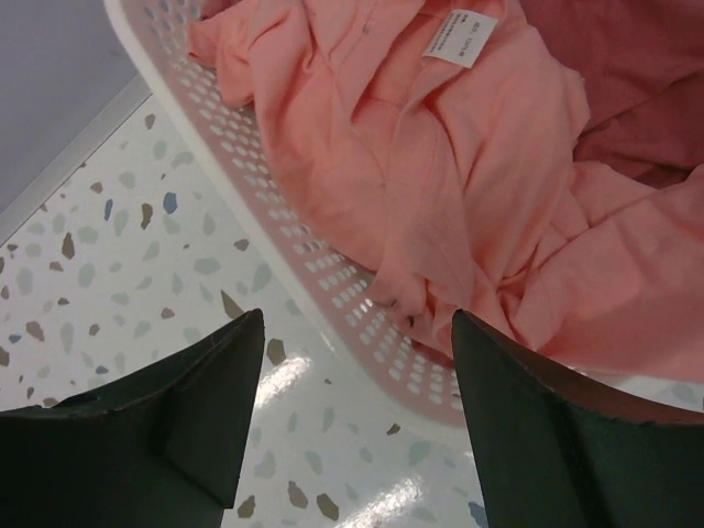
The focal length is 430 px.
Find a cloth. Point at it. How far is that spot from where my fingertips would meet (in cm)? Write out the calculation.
Where the fingertips would meet: pixel (356, 323), depth ≈ 14.9 cm
Cloth: pixel (431, 167), depth ≈ 19.9 cm
Forward = object depth − fingertip depth = 19.9 − 14.9 = 5.0 cm
Right of the fingertips ≈ 3.4 cm
Down from the fingertips ≈ -6.5 cm
Distance = √(forward² + right² + down²) = √(5.0² + 3.4² + (-6.5)²) = 8.9 cm
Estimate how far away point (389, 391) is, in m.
0.199
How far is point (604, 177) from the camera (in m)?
0.215
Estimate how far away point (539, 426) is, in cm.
7.7
